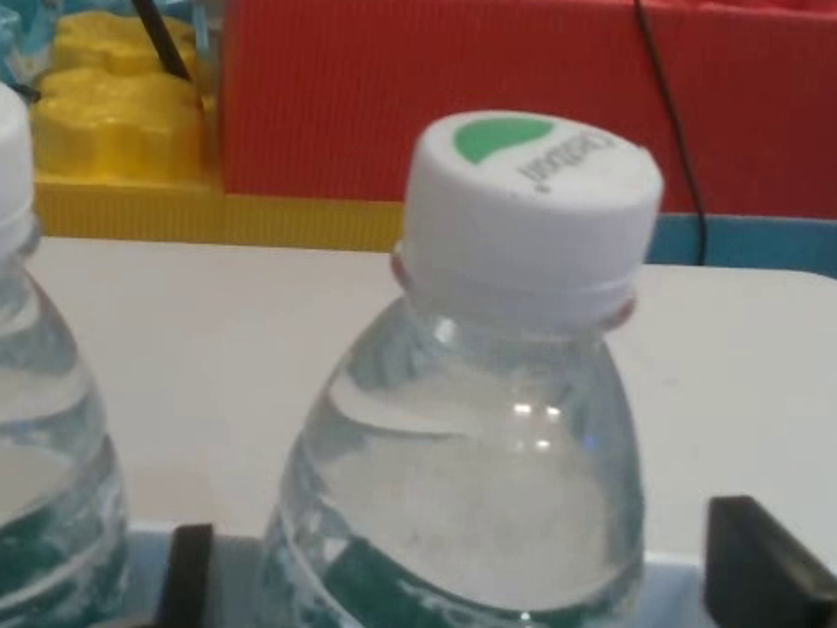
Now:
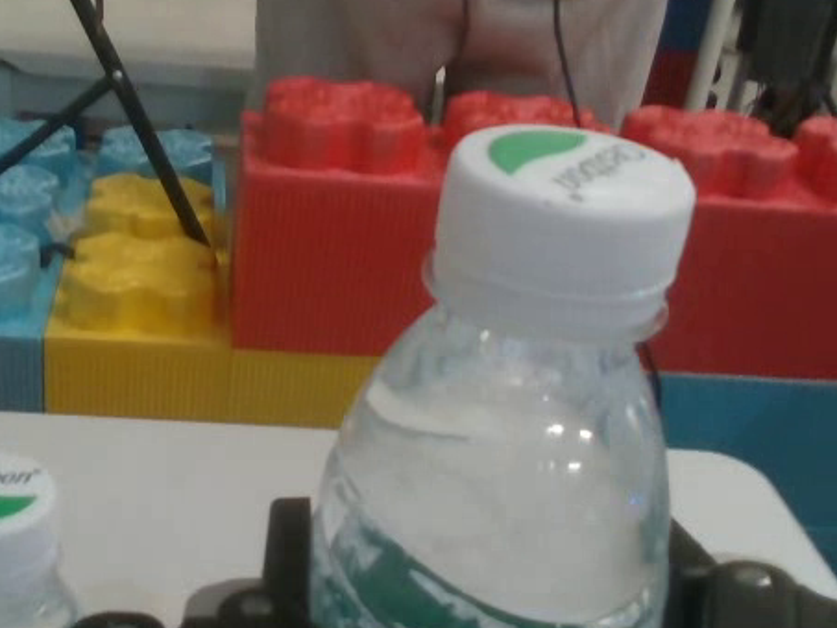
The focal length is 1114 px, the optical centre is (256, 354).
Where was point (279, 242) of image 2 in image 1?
[278, 65]
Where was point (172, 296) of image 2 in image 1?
[154, 133]
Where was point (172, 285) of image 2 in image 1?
[154, 122]
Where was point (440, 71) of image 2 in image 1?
out of view
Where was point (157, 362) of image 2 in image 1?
[140, 211]
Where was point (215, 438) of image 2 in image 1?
[218, 261]
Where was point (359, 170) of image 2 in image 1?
out of view
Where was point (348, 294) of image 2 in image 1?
[356, 127]
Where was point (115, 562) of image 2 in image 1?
[104, 394]
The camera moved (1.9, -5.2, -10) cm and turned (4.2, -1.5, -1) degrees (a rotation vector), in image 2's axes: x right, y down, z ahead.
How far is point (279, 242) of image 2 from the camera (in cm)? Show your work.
In image 1: (278, 65)
Lens distortion: small
Without the rotation = (278, 65) rotated by (-4.2, 1.5, 1) degrees = (311, 151)
Parallax in y = 151 − 242 = -91 px
Pixels from centre = 151 − 354 = -203 px
Depth = (focal length × move down − pixels from centre × move ahead) / parallax = (1114 × (-5.2) − (-203) × (-10)) / (-91) = (-5792.8 − 2030) / (-91) = -7822.8 / (-91) = 86.0 cm
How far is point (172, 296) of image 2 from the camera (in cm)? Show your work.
In image 1: (154, 133)
Lens distortion: small
Without the rotation = (154, 133) rotated by (-4.2, 1.5, 1) degrees = (187, 216)
Parallax in y = 216 − 296 = -80 px
Pixels from centre = 216 − 354 = -138 px
Depth = (focal length × move down − pixels from centre × move ahead) / parallax = (1114 × (-5.2) − (-138) × (-10)) / (-80) = (-5792.8 − 1380) / (-80) = -7172.8 / (-80) = 89.7 cm
